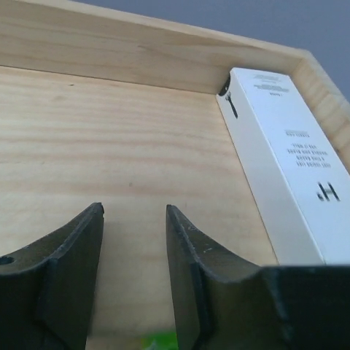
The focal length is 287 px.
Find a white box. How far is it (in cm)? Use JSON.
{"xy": [285, 160], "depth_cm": 18.5}
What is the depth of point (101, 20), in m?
0.20
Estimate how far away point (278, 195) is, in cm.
18.1
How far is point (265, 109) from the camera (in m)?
0.21
